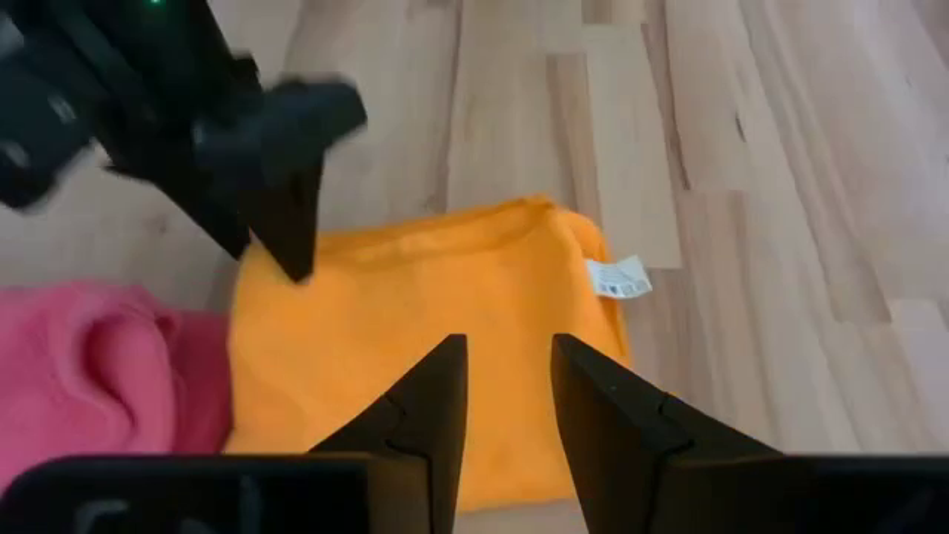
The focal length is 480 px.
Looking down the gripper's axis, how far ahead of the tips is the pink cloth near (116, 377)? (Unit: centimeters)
Roughly 8.9 centimeters.
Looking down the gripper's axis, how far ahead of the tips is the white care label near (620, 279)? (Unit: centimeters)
Roughly 14.9 centimeters.
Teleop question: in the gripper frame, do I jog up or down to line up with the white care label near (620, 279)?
Go down.
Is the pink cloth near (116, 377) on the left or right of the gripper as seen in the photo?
For the pink cloth near (116, 377), it's left.
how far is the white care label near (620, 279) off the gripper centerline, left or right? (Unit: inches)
Looks like 2.8 inches to the right.
